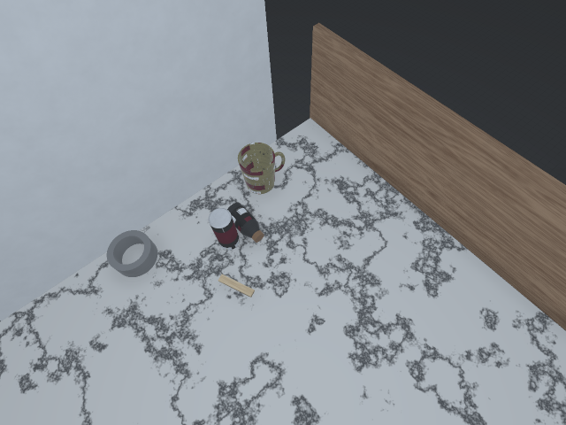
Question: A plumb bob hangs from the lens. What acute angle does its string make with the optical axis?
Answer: 29 degrees

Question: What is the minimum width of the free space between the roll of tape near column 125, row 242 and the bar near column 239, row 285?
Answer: 17.6 cm

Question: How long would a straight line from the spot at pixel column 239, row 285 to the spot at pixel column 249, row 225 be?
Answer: 14.9 cm

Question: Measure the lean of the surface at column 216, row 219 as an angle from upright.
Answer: 89 degrees

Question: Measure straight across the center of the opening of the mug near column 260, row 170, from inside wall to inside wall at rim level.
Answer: 8.9 cm

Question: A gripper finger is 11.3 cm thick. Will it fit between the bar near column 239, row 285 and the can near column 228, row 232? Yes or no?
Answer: No

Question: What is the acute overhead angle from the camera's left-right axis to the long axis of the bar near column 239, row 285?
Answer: 26 degrees

